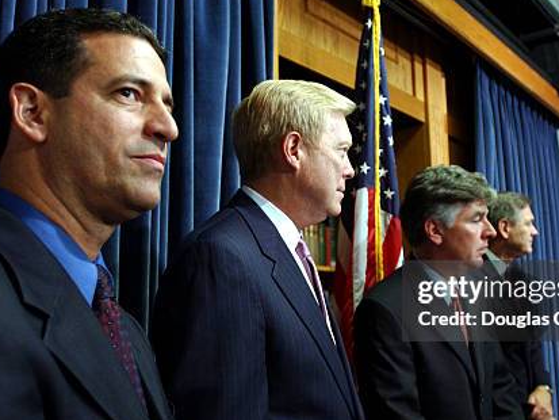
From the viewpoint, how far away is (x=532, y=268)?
3.61 m

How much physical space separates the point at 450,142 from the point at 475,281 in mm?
1587

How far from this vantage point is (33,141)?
80 cm

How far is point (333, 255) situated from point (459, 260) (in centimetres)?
105

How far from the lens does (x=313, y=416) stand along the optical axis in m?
1.07

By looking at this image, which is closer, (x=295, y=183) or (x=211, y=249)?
(x=211, y=249)

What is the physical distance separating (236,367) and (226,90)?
3.44 feet

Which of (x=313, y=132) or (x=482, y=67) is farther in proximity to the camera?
(x=482, y=67)

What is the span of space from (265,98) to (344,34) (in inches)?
56.8

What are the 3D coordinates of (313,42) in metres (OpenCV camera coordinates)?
(0.15, -0.72, 2.45)

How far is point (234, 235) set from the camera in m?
1.12

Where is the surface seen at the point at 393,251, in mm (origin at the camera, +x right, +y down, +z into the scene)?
(412, 150, 2027)

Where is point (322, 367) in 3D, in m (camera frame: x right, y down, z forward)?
(0.08, 0.30, 1.09)

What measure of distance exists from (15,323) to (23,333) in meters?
0.01

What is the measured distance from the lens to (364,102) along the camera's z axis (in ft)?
7.27

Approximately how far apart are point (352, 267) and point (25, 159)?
136 centimetres

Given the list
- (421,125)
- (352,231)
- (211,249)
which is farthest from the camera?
(421,125)

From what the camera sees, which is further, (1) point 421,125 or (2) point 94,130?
(1) point 421,125

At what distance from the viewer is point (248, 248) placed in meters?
1.11

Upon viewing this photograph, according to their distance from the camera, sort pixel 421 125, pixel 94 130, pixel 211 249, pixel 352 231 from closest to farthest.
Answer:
pixel 94 130 < pixel 211 249 < pixel 352 231 < pixel 421 125

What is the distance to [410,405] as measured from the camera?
4.64ft

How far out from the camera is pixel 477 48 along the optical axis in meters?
3.12

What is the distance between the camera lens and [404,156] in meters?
3.09
